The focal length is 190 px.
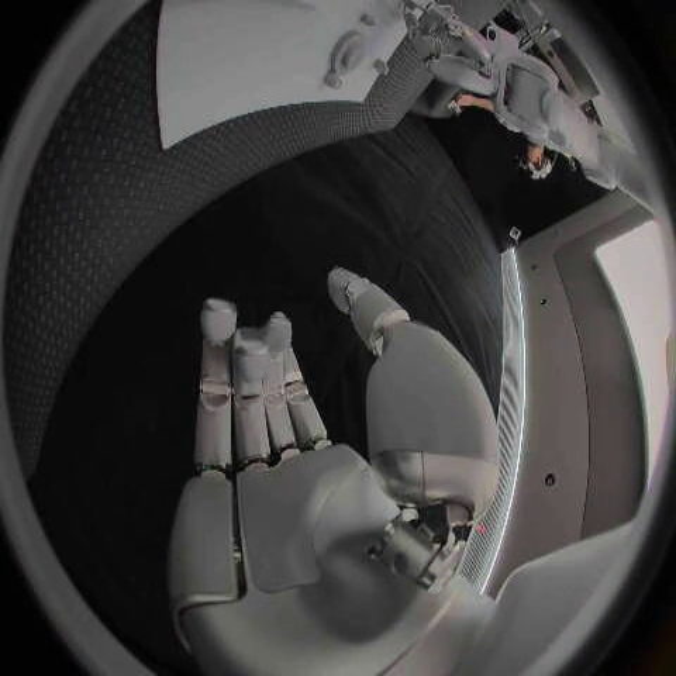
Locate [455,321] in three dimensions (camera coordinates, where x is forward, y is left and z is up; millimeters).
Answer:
(979, -730, 74)

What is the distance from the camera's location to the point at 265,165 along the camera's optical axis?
0.845ft

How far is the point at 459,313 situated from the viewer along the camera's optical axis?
1.021 meters

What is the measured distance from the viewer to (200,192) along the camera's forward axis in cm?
18.2

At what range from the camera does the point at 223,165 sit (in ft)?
0.599

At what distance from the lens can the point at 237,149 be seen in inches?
7.14

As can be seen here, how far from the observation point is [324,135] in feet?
1.041

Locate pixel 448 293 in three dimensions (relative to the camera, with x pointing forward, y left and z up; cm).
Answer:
(99.8, -69.7, 21.0)

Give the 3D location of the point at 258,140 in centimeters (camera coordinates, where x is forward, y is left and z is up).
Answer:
(19.7, 10.2, 22.0)

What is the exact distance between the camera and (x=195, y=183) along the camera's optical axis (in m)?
0.163

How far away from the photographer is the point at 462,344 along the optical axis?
97.8 cm

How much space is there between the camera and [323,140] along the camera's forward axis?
32.8 cm
